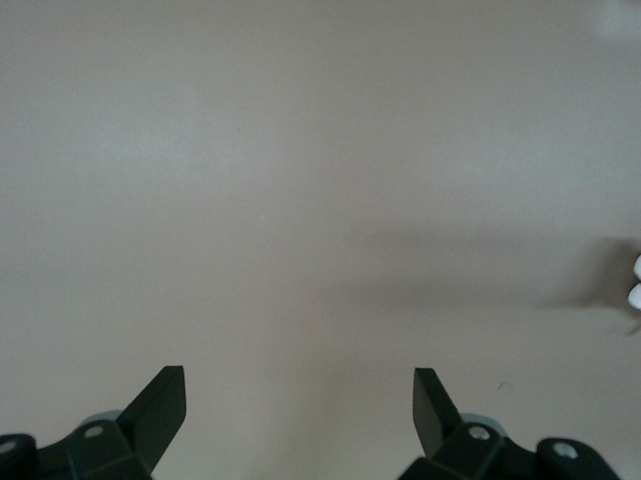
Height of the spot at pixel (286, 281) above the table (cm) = 0.0
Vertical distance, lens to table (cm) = 60.2
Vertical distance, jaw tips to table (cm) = 44.9
